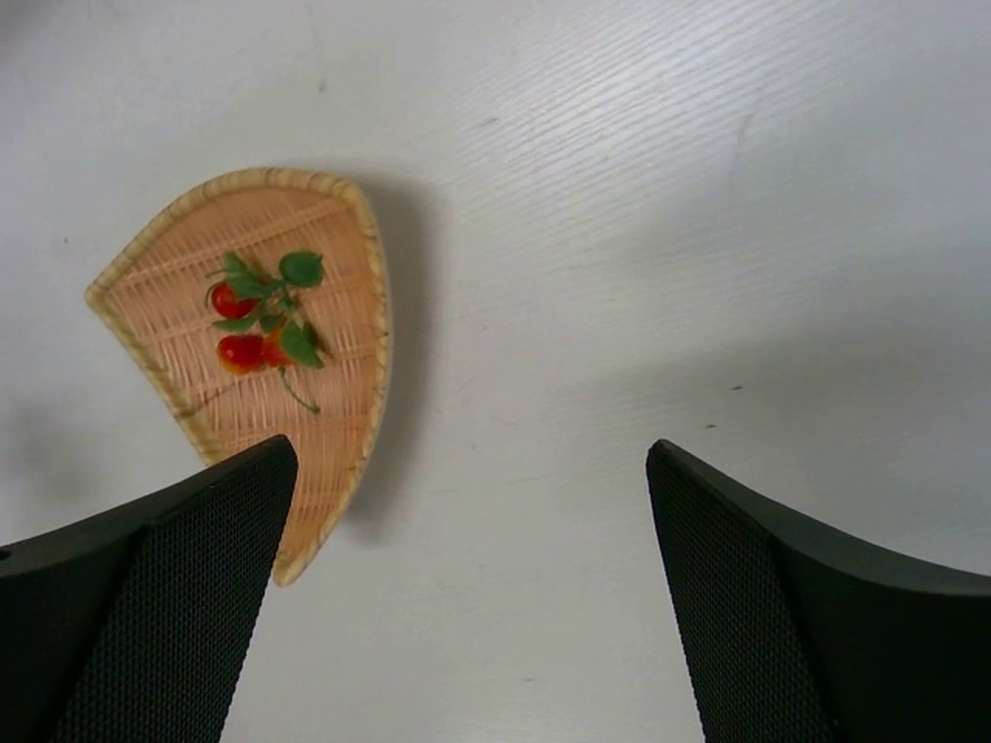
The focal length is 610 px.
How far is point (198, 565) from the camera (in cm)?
10.1
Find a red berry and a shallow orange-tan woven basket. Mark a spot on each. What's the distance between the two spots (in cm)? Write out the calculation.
Red berry: pixel (233, 308), depth ≈ 35.0 cm
Shallow orange-tan woven basket: pixel (267, 212), depth ≈ 32.6 cm
Gap across the image ≈ 5.7 cm
Depth gap = 35.0 - 32.6 = 2.4 cm
Distance = √(gap across the image² + depth gap²) = √(5.7² + 2.4²) = 6.2 cm
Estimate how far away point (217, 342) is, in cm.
38.3
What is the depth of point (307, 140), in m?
0.321
